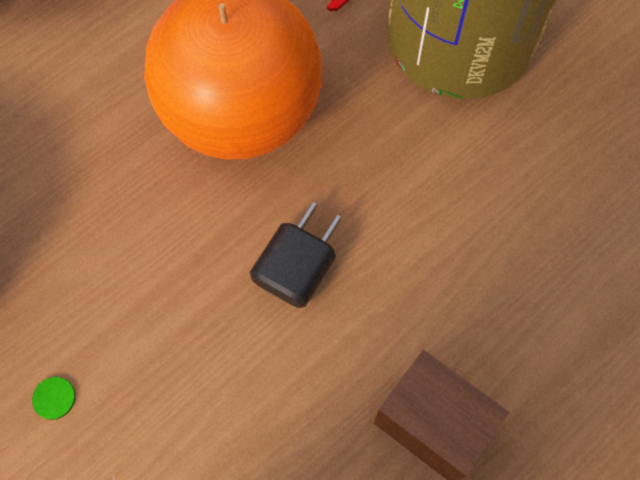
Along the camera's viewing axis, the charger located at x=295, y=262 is 35.3cm out.
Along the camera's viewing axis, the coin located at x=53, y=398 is 34.7cm out.
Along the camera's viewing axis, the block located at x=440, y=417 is 30.9cm out.
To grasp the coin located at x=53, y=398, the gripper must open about 1.8cm.
